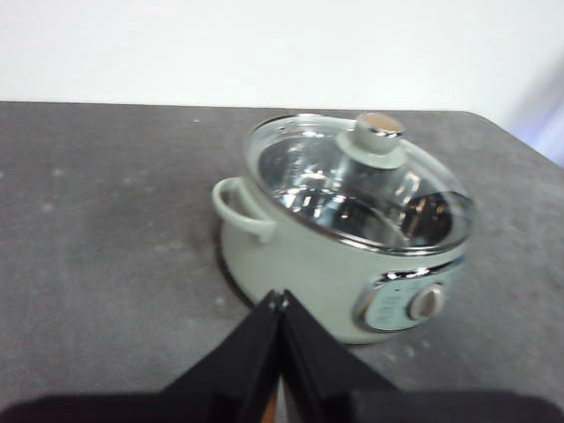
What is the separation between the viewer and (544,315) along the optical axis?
561 millimetres

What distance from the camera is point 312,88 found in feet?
2.963

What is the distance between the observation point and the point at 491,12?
38.34 inches

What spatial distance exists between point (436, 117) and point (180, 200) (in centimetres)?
70.4

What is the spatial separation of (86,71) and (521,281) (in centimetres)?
69.8

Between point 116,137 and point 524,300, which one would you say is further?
point 116,137

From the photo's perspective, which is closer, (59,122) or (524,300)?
(524,300)

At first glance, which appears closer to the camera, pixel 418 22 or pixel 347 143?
pixel 347 143

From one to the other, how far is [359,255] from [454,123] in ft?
2.606

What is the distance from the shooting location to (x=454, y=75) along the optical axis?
104.9 cm

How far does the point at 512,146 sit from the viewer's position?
1007 mm

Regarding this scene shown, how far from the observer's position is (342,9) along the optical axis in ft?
2.692

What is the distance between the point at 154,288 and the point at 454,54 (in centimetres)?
86.3

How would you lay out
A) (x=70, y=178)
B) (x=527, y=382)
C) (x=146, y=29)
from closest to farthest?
(x=527, y=382), (x=70, y=178), (x=146, y=29)

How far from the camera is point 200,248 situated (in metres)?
0.515

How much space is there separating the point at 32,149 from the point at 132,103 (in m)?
0.210

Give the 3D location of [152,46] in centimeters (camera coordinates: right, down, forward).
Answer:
(-20.4, -26.0, 71.6)

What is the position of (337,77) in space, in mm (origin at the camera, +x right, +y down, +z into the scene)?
(112, -269, 912)

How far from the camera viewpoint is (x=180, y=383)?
0.268ft

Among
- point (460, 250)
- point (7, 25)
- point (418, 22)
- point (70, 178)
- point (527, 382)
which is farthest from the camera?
point (418, 22)

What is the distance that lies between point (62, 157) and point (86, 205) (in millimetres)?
108

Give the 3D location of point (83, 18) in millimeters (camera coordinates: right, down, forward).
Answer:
(-284, -276, 651)

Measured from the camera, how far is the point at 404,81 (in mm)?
996
